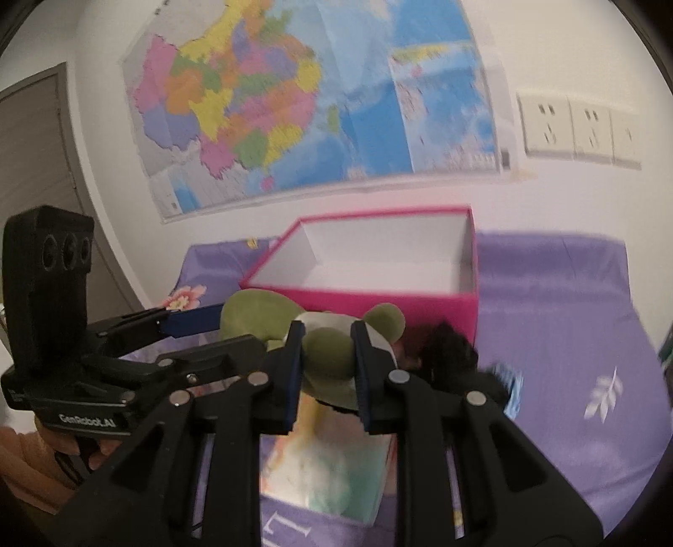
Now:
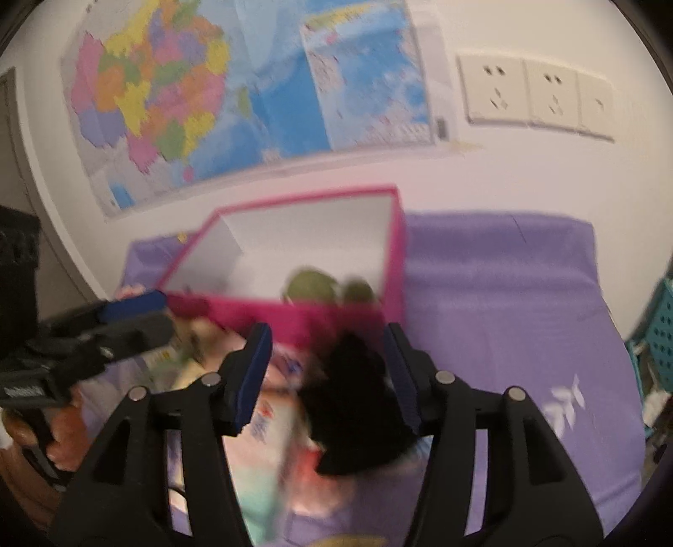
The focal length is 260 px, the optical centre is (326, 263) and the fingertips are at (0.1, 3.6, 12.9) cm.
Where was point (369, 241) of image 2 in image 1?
[442, 256]
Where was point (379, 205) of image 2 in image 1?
[454, 222]
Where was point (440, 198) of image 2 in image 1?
[501, 219]
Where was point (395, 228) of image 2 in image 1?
[470, 243]
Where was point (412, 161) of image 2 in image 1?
[480, 186]
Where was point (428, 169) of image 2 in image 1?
[493, 194]
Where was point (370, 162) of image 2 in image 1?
[445, 185]
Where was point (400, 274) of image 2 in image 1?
[476, 280]
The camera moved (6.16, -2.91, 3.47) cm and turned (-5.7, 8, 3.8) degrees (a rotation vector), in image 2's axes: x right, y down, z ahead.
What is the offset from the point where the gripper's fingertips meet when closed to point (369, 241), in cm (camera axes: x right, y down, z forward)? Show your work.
Match in image 1: (442, 256)
Lens distortion: too large to triangulate
Estimated depth ≈ 35.1 cm
Right of the camera = (x - centre x) × depth / focal length = (369 - 326) × 35.1 / 260 = 5.8 cm
Down from the camera = (y - centre y) × depth / focal length = (241 - 263) × 35.1 / 260 = -3.0 cm
Offset = (right, down, depth) - fingertips = (5.8, -3.0, 35.1) - (0.1, 3.6, 12.9) = (5.7, -6.6, 22.2) cm
Between the fingers? no
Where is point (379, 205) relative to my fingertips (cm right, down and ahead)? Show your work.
Match in image 1: (454, 222)
Lens distortion: too large to triangulate
Estimated depth ≈ 30.6 cm
Right of the camera ≈ 6.5 cm
Down from the camera ≈ -7.2 cm
Offset = (right, down, depth) - fingertips = (6.5, -7.2, 30.6) - (0.1, 3.6, 12.9) = (6.4, -10.8, 17.7) cm
Between the fingers? no
